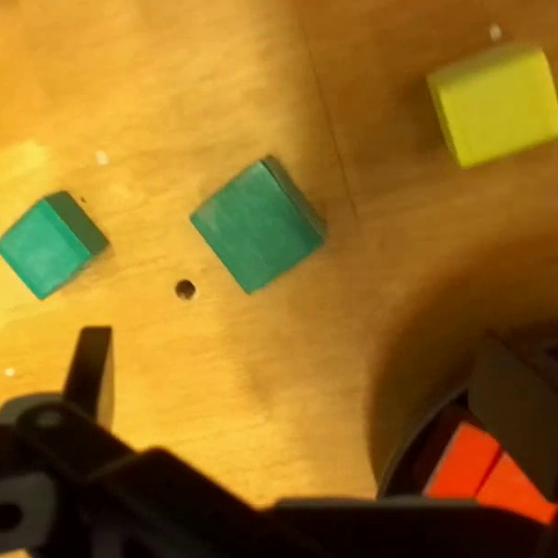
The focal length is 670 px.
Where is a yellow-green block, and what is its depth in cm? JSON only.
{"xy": [495, 99], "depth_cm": 22.5}
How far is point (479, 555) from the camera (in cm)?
8.6
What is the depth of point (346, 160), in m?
0.270
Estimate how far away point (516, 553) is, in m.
0.086
